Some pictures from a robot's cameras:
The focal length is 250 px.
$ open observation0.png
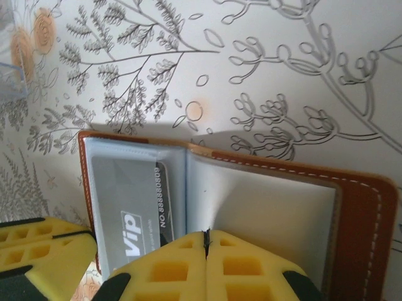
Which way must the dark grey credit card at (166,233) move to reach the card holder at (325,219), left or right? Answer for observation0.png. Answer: right
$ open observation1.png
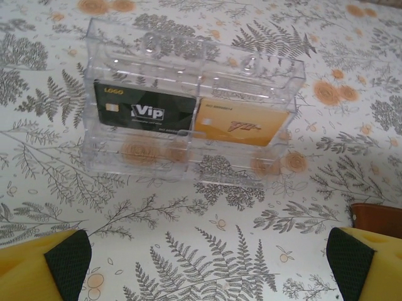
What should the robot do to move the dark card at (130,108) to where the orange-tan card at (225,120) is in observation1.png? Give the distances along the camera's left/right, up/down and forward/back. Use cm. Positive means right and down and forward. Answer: (+8.9, +1.0, +1.4)
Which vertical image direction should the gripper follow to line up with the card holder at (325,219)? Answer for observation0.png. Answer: up
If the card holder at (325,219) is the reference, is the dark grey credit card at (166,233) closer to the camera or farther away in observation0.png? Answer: farther
